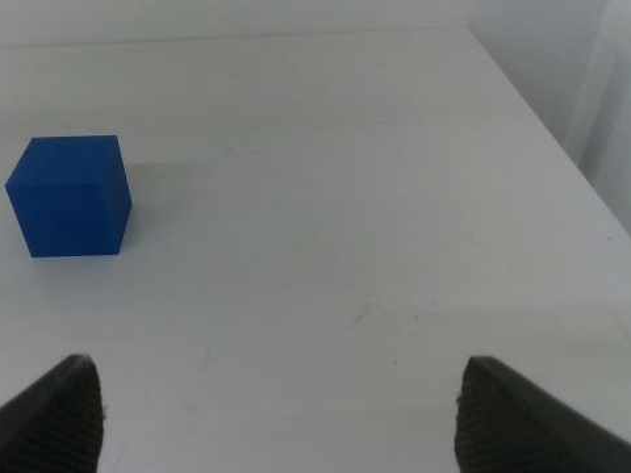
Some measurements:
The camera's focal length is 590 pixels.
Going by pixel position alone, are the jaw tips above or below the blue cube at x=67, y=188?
In the photo, the jaw tips are below the blue cube at x=67, y=188.
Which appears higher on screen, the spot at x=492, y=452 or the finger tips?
In the photo, the finger tips appear higher than the spot at x=492, y=452.
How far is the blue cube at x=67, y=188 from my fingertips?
I'd put it at 23.0 centimetres.
